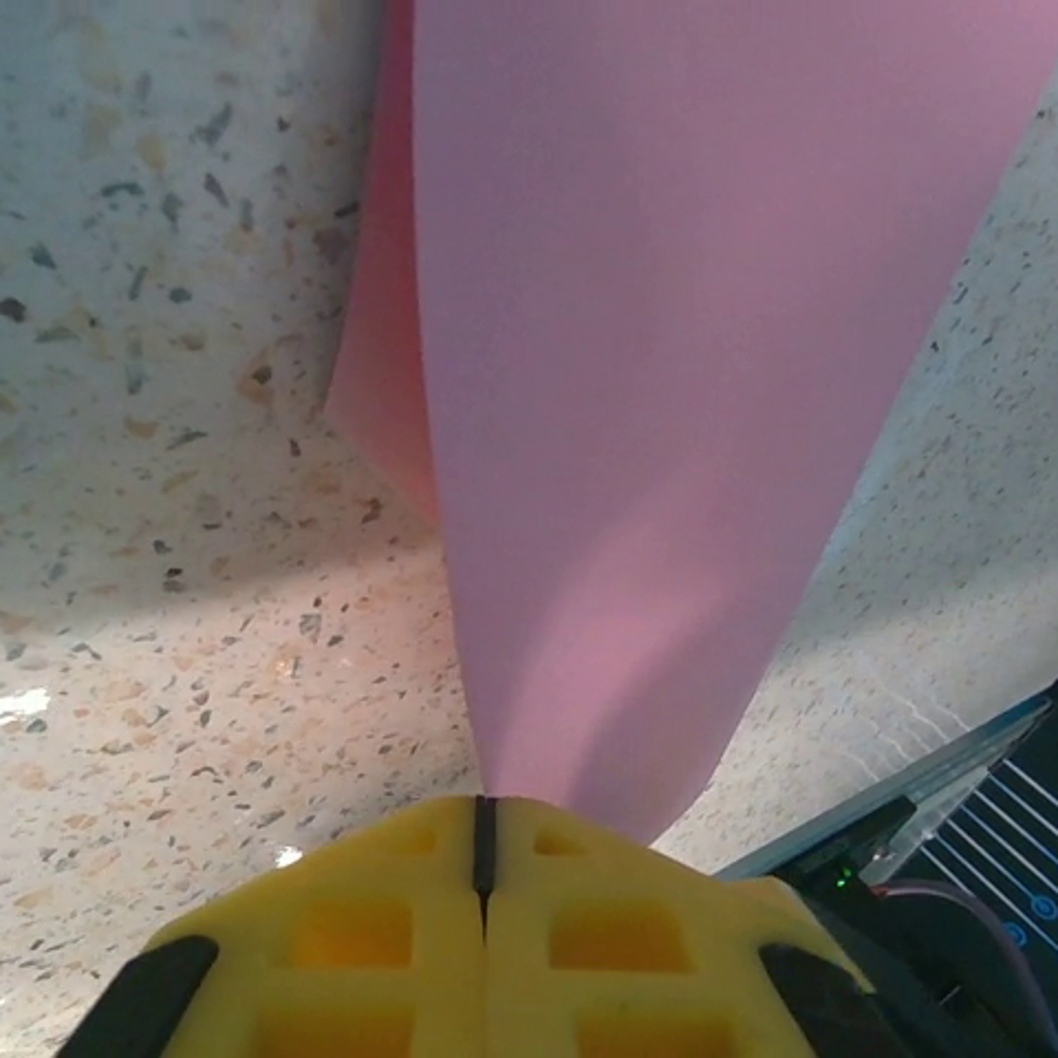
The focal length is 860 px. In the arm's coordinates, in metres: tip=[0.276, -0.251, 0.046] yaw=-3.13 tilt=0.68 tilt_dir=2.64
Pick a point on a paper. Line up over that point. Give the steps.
Paper: pixel (697, 214)
Where the gripper would land: (333, 630)
Error right in the image ≈ 0.045 m
Error up in the image ≈ 0.049 m
Image right, in the arm's axes = (cos(yaw), sin(yaw)) = (cos(-3.13), sin(-3.13)) = (-1.000, -0.012)
Image up, in the arm's axes = (-sin(yaw), cos(yaw)) = (0.012, -1.000)
Move = error right × image right + error up × image up = 0.045 × (-1.000, -0.012) + 0.049 × (0.012, -1.000) = (-0.044, -0.050) m
Goal = tip + move = (0.276, -0.251) + (-0.044, -0.050) = (0.232, -0.301) m
Length of the move = √((-0.044)² + (-0.050)²) = 0.067 m
Lined up before the move (within 0.02 m)? 0.067 ≥ 0.02, so no
